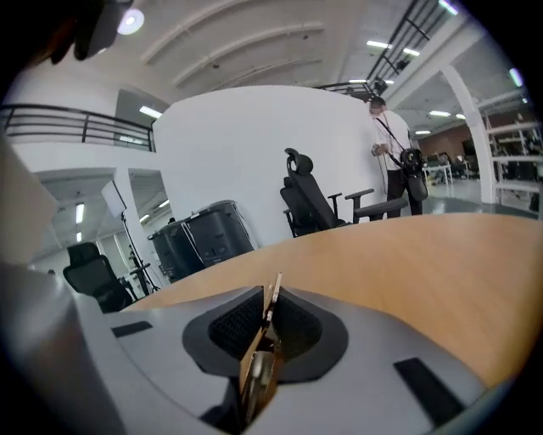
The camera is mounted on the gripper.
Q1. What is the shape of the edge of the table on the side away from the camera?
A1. Curved

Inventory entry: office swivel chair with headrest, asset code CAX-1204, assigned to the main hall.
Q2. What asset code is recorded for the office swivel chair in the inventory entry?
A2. CAX-1204

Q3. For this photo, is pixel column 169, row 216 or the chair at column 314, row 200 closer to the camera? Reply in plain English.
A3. The chair at column 314, row 200, by the look of it.

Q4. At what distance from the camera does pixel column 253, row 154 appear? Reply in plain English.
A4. Around 5.7 feet.

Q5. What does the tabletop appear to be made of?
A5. The tabletop appears to be made of wood or a wood-effect laminate.

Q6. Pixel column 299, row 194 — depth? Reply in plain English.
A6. It's about 2.2 feet away.

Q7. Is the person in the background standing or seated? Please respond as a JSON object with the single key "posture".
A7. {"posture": "standing"}

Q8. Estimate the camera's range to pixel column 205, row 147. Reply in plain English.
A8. Its depth is about 5.9 feet.

